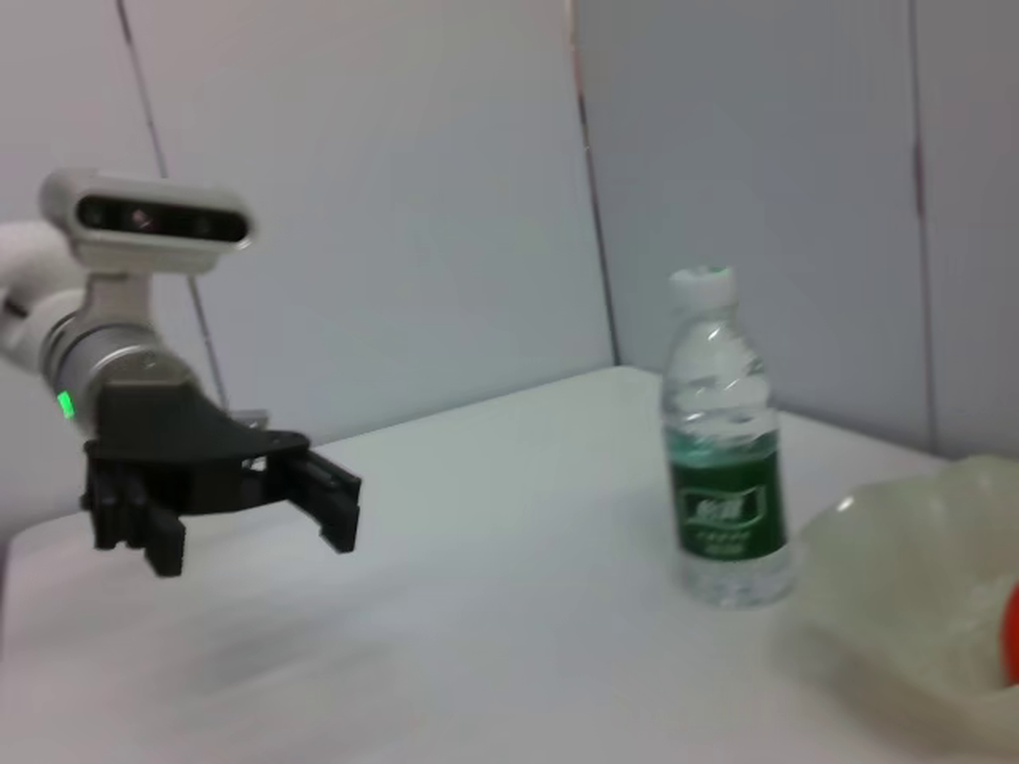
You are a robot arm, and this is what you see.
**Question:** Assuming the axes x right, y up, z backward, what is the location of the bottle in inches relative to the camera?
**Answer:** 3.9, -0.7, -18.9

